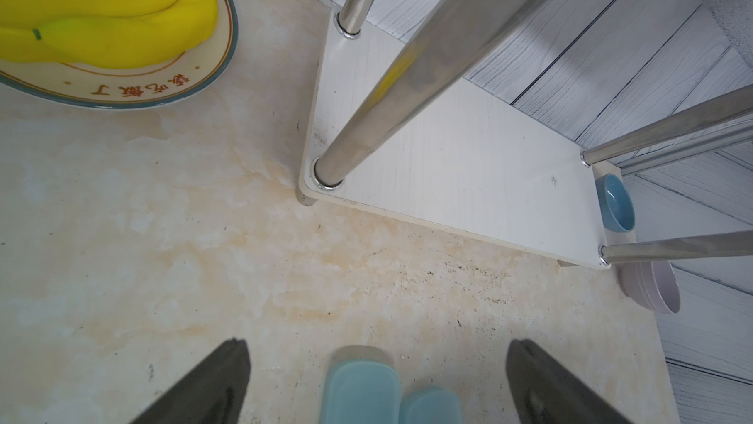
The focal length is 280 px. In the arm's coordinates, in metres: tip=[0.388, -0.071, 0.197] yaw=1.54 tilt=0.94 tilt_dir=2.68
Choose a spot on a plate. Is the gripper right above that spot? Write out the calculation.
Plate: at (74, 84)
Going straight down, the gripper lands at: (266, 319)
Offset right in the picture ≈ -0.160 m
Offset up in the picture ≈ 0.157 m
Picture right, in the arm's axes = (cos(yaw), sin(yaw)) = (cos(1.54), sin(1.54)) = (0.031, 1.000)
Picture up, in the arm's axes = (-sin(yaw), cos(yaw)) = (-1.000, 0.031)
Move = offset right × picture right + offset up × picture up = -0.160 × (0.031, 1.000) + 0.157 × (-1.000, 0.031) = (-0.162, -0.155) m
New position = tip + move = (0.388, -0.071) + (-0.162, -0.155) = (0.226, -0.226) m
Length of the move = √((-0.162)² + (-0.155)²) = 0.224 m
Lined up (within 0.02 m)? 0.224 ≥ 0.02, so no
